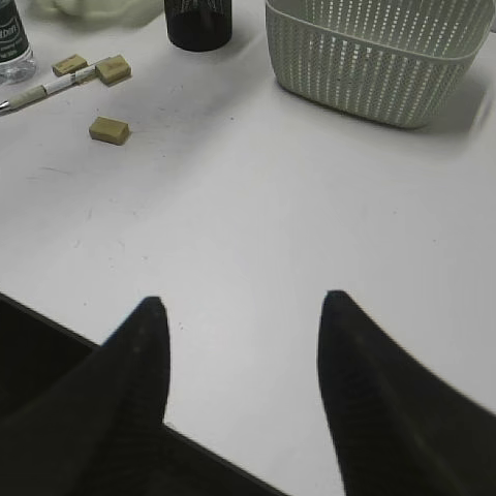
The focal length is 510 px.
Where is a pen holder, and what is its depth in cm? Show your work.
Pixel: (198, 21)
Edge pixels: (166, 26), (231, 26)
Apparent span = 231 - 166 = 65 px
Actual span ≈ 7.6 cm
Distance = focal length * actual span / apparent span = 510 * 7.6 / 65 = 59.6 cm
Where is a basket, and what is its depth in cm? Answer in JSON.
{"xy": [378, 47], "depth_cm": 44.4}
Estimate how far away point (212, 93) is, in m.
0.547
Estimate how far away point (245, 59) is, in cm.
58.3
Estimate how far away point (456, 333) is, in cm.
37.4
